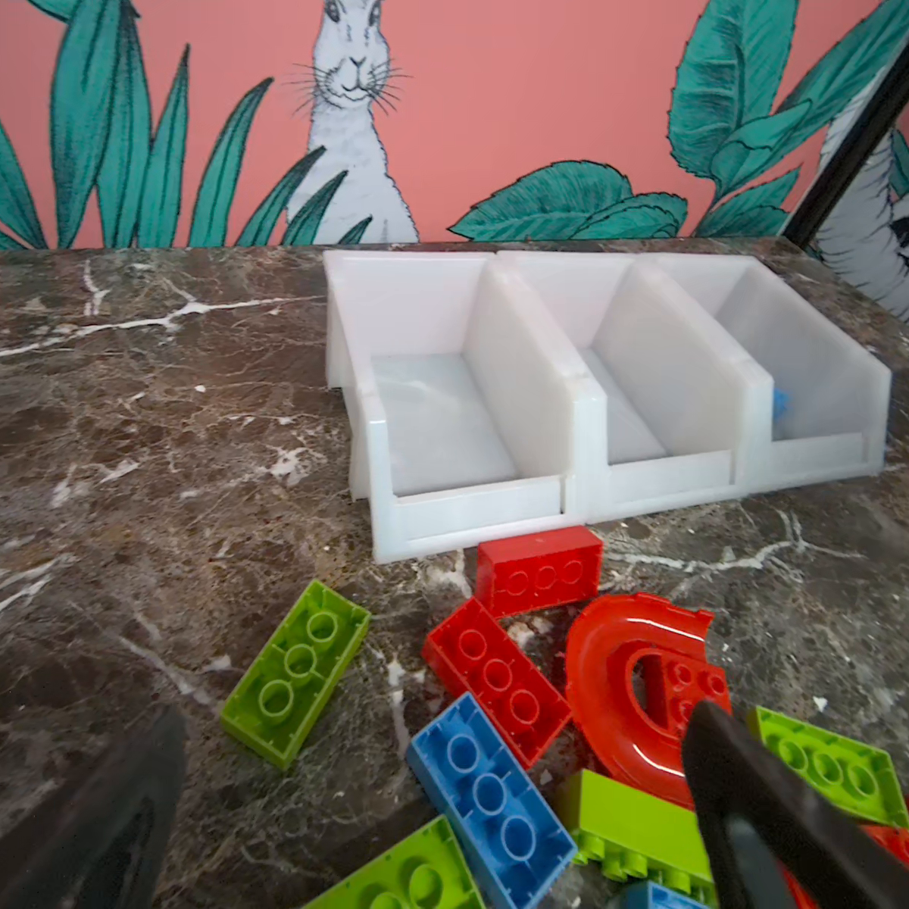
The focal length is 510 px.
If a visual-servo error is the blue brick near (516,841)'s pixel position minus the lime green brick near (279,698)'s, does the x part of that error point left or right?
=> right
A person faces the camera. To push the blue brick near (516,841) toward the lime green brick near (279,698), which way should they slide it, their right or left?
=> right
